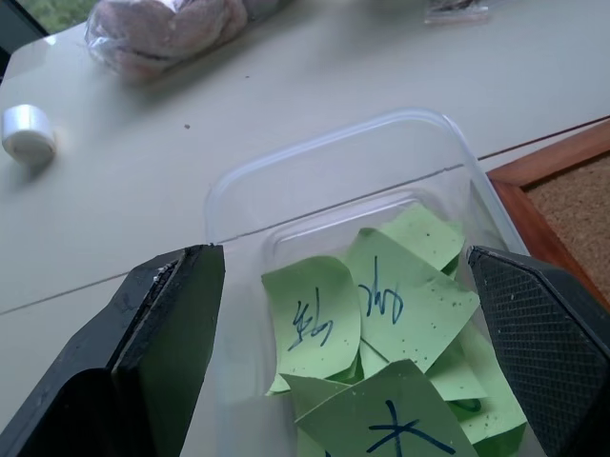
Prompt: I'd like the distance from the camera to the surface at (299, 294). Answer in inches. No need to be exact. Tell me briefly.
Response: From the lens, the surface at (299, 294) is about 8 inches away.

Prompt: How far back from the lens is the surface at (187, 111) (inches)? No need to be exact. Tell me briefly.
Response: The surface at (187, 111) is at a depth of 13 inches.

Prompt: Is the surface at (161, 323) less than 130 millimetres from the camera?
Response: yes

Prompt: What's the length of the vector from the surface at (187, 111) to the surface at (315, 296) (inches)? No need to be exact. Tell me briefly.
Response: Going straight from the surface at (187, 111) to the surface at (315, 296) covers 9 inches.

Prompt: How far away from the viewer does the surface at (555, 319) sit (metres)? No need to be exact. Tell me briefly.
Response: The surface at (555, 319) sits 0.07 metres from the camera.

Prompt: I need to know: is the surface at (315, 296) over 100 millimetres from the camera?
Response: yes

